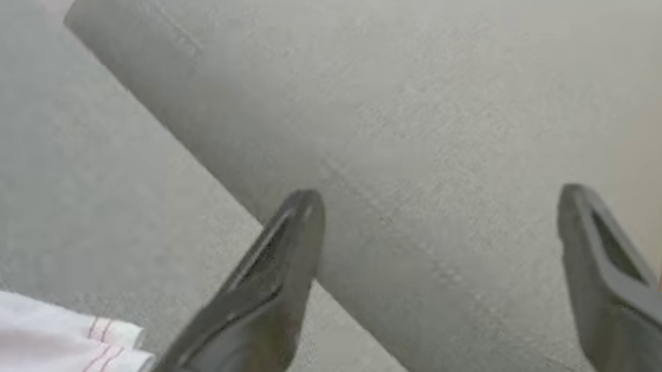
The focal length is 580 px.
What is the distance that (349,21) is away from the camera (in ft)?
1.674

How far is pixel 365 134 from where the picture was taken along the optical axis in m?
0.445

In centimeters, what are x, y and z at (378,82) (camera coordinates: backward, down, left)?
(-47.6, -8.5, -3.9)

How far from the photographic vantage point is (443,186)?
43.5 cm

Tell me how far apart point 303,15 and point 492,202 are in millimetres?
223

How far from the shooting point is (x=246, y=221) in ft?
1.133

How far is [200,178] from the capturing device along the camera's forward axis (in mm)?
353

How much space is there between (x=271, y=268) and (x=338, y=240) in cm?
33.8

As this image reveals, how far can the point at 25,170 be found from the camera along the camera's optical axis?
0.295 meters

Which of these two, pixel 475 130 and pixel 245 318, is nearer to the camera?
pixel 245 318

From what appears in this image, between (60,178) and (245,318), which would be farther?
(60,178)

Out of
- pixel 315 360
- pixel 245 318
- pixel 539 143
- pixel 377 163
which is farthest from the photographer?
pixel 539 143

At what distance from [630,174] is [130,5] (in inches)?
18.82

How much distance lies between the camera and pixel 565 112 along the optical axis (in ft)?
1.812

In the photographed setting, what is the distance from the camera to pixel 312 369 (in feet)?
0.947

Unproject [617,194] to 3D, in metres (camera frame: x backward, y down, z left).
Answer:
(-0.513, 0.009, -0.267)

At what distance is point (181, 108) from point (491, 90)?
10.49 inches

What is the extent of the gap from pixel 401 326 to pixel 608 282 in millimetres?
349

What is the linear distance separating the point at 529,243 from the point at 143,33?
1.112ft

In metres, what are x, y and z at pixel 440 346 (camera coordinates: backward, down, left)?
(-0.411, 0.114, -0.077)

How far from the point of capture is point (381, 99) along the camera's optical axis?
46.6 cm

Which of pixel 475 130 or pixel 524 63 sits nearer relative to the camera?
pixel 475 130

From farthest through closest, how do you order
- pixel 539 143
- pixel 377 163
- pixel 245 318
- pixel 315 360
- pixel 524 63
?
pixel 524 63 → pixel 539 143 → pixel 377 163 → pixel 315 360 → pixel 245 318
